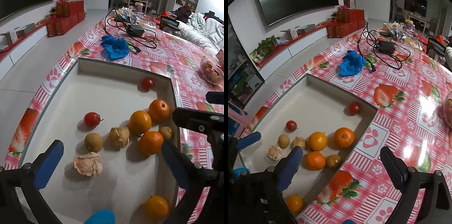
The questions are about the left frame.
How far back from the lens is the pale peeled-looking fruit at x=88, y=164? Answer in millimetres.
127
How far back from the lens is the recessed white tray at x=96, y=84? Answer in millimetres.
236
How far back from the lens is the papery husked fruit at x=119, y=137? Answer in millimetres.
152
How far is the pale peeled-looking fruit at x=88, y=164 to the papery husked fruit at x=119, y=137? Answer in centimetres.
5.4
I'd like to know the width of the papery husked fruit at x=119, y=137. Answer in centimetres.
3.0
